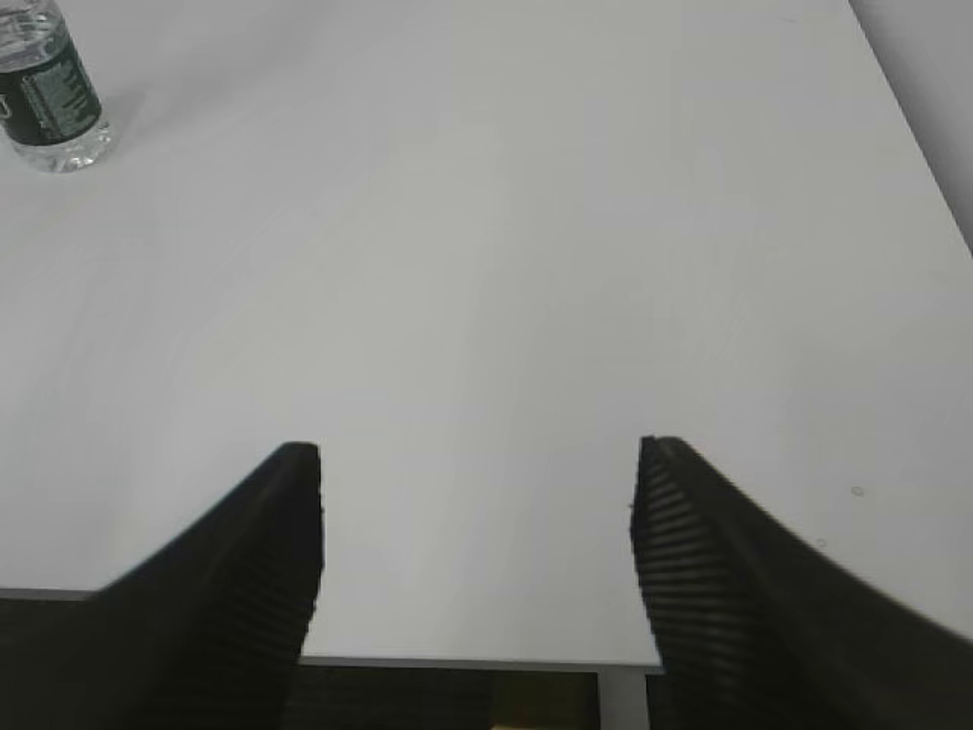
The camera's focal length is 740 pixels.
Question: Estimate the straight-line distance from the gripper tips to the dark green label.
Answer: 393 millimeters

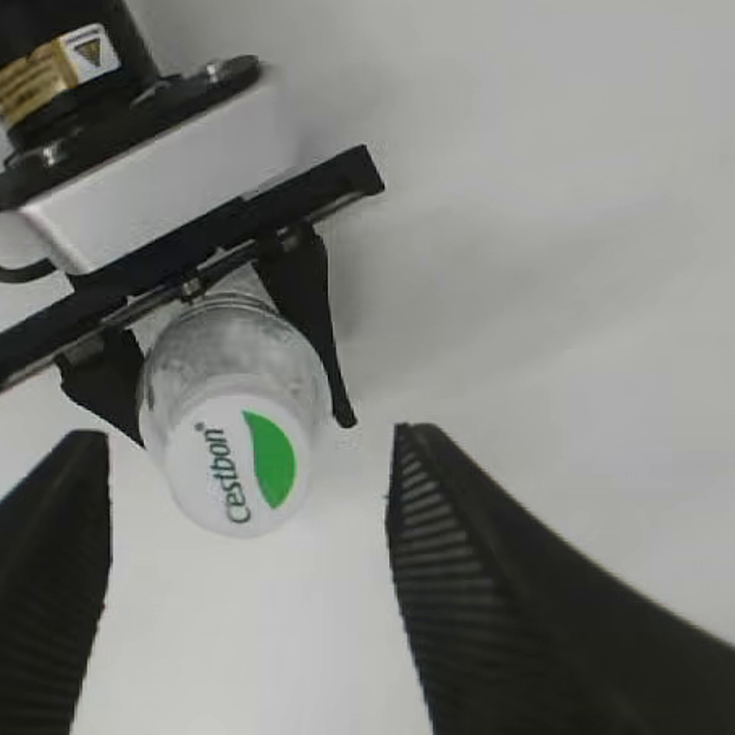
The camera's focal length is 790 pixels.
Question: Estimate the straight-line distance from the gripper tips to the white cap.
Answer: 31 millimeters

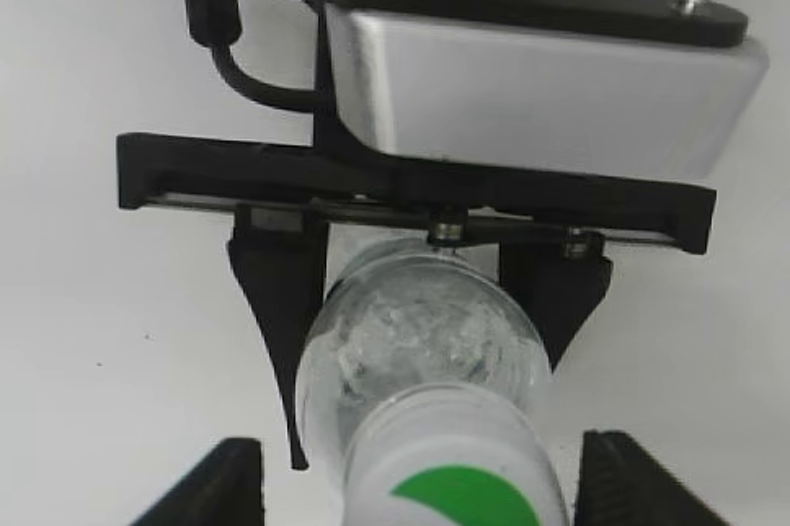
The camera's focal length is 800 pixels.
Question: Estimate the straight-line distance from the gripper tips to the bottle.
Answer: 18 millimeters

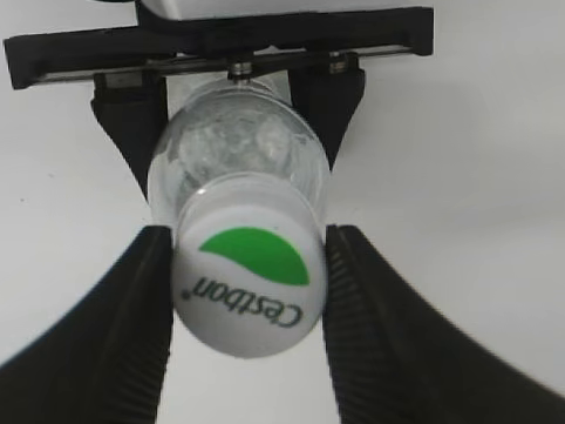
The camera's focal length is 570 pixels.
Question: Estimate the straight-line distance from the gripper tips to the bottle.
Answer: 21 millimeters

